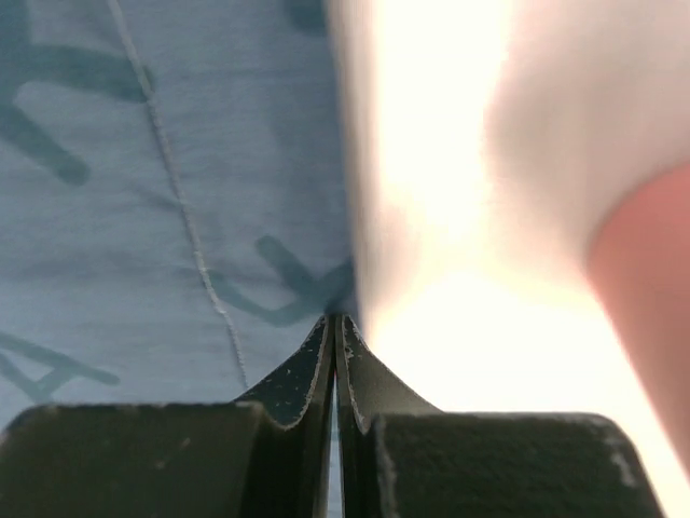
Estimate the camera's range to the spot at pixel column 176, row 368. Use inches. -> 6.8 inches.
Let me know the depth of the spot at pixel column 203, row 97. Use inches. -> 4.3 inches.
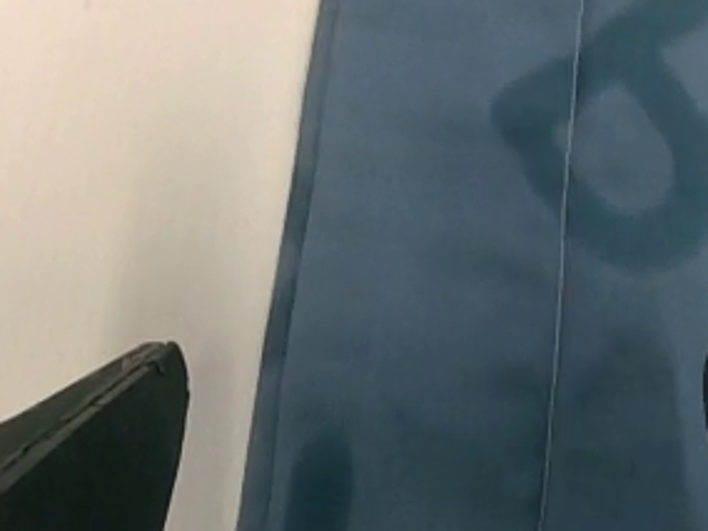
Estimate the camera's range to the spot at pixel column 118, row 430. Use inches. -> 4.9 inches.
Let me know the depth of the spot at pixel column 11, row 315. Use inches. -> 7.4 inches.
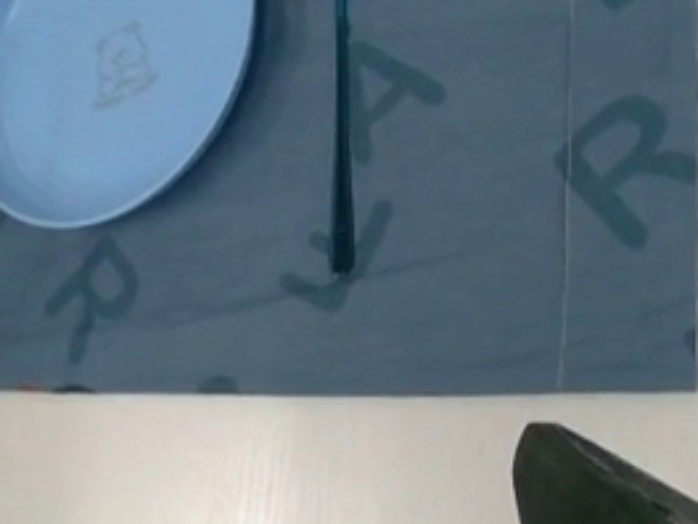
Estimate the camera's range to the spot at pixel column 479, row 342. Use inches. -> 17.1 inches.
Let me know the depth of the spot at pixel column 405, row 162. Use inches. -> 18.5 inches.
